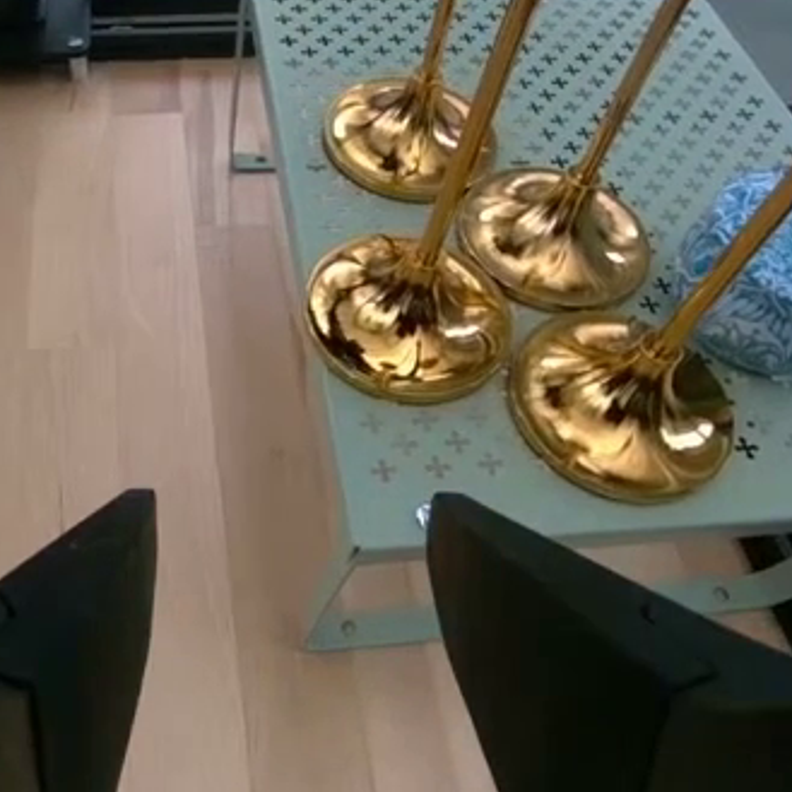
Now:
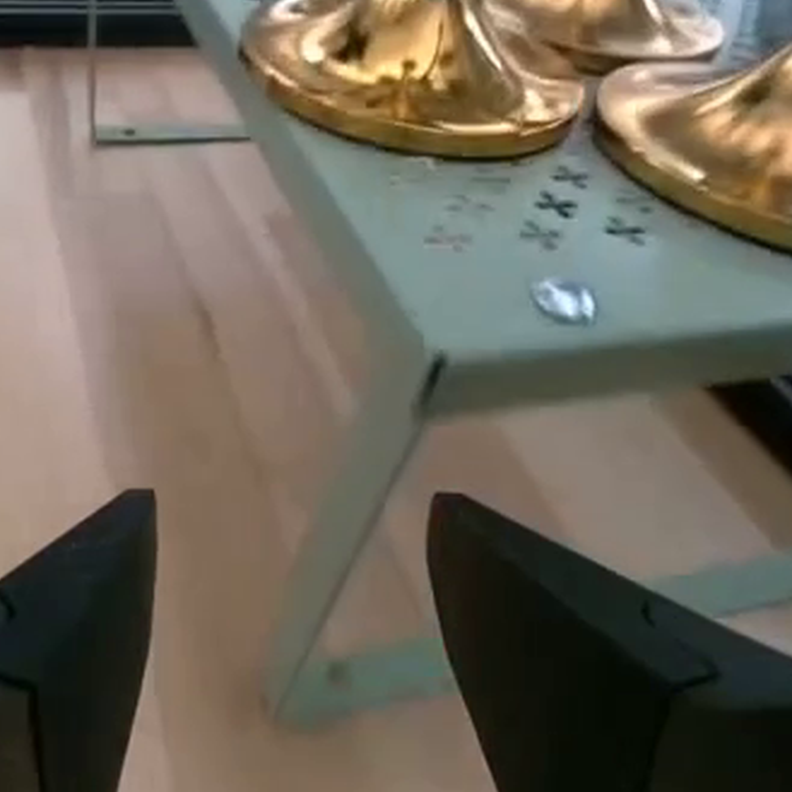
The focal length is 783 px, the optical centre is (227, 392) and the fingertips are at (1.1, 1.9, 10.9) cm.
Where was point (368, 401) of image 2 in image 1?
[330, 546]
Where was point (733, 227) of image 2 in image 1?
[554, 467]
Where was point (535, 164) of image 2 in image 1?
[459, 405]
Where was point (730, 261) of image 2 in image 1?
[551, 486]
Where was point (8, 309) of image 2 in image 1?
[159, 332]
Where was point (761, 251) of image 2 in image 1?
[566, 484]
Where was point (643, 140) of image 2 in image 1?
[533, 392]
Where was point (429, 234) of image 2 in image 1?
[374, 466]
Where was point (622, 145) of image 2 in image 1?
[518, 391]
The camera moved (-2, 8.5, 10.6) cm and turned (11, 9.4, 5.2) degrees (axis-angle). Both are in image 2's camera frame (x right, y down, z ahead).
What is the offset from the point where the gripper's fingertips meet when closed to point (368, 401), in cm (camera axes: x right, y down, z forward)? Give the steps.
Same point in image 1: (330, 546)
Lens distortion: small
Corrected for the turn = (330, 546) rotated by (-11, -9.4, -5.2) degrees = (224, 703)
Disparity in y = 703 - 401 = 302 px
Pixels from centre = 703 - 392 = 311 px
Depth = (focal length * move down - pixels from centre * move ahead) / disparity = (783 * 8.5 - 311 * 10.6) / 302 = (6655.5 - 3296.6) / 302 = 3358.9 / 302 = 11.1 cm
Right of the camera = (x - centre x) * depth / focal length = (368 - 227) * 11.1 / 783 = 2.0 cm
Down from the camera = (y - centre y) * depth / focal length = (401 - 392) * 11.1 / 783 = 0.1 cm
Offset = (right, down, depth) - fingertips = (2.0, 0.1, 11.1) - (1.1, 1.9, 10.9) = (0.9, -1.8, 0.2) cm
Would the fingertips close on that exact spot? maybe
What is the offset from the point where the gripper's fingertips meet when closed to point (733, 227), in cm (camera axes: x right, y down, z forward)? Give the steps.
Same point in image 1: (554, 467)
Lens distortion: small
Corrected for the turn = (554, 467) rotated by (-11, -9.4, -5.2) degrees = (432, 591)
Disparity in y = 591 - 227 = 364 px
Pixels from centre = 591 - 392 = 199 px
Depth = (focal length * move down - pixels from centre * move ahead) / disparity = (783 * 8.5 - 199 * 10.6) / 364 = (6655.5 - 2109.4) / 364 = 4546.1 / 364 = 12.5 cm
Right of the camera = (x - centre x) * depth / focal length = (733 - 227) * 12.5 / 783 = 8.1 cm
Down from the camera = (y - centre y) * depth / focal length = (227 - 392) * 12.5 / 783 = -2.6 cm
Offset = (right, down, depth) - fingertips = (8.1, -2.6, 12.5) - (1.1, 1.9, 10.9) = (7.0, -4.5, 1.6) cm
Would the fingertips close on that exact spot? no
